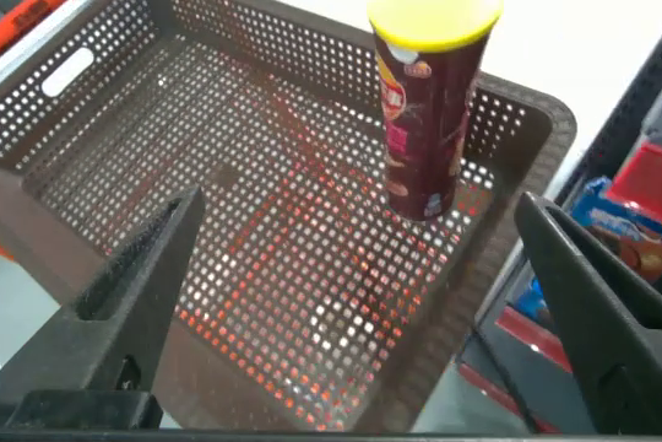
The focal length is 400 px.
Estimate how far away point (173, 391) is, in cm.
27.9
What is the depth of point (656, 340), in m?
0.076
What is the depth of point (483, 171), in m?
0.385
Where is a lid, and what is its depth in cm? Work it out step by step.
Position in the image: (421, 25)
Edges: (373, 26), (492, 26)
Span in the image = 492 - 373 = 119 px
True span ≈ 5.5 cm
Distance = focal length * true span / span in the image = 400 * 5.5 / 119 = 18.5 cm
